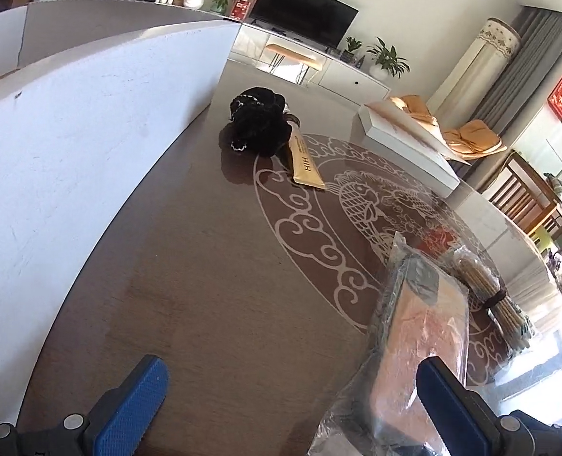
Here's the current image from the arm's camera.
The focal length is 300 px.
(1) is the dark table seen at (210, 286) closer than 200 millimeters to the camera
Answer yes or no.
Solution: Yes
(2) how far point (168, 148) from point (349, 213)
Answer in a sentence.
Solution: The real-world distance between point (168, 148) and point (349, 213) is approximately 161 millimeters.
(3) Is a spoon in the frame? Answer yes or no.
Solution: No
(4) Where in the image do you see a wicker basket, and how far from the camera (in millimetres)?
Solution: I can't spot any wicker basket.
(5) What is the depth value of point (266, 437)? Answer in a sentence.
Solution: The camera depth at point (266, 437) is 104 millimeters.
